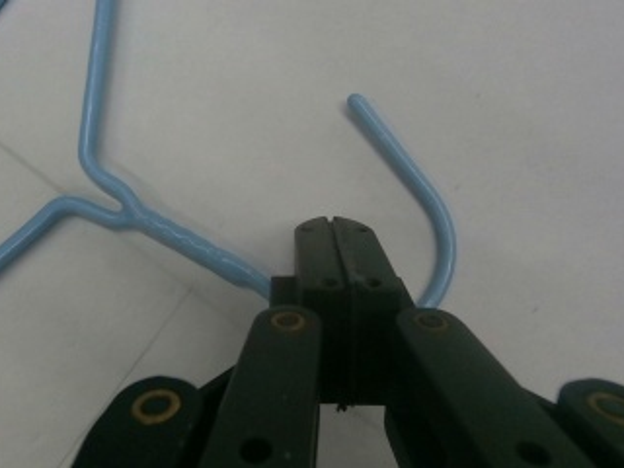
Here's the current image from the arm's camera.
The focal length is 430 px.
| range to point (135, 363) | 10.9 cm |
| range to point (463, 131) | 11.6 cm |
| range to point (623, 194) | 11.5 cm |
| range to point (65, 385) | 10.8 cm |
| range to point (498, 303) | 11.1 cm |
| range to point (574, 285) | 11.2 cm |
